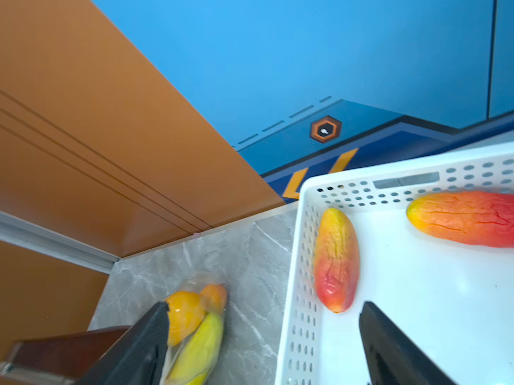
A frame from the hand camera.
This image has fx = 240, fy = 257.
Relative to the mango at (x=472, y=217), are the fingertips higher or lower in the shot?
lower
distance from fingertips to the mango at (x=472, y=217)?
0.262 m
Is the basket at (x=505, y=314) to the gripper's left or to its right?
right
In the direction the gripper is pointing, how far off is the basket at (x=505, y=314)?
0.088 m
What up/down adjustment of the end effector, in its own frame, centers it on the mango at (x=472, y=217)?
down 0.054 m
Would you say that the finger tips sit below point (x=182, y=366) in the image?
no
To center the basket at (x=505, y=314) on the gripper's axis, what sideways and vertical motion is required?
right 0.229 m / down 0.121 m
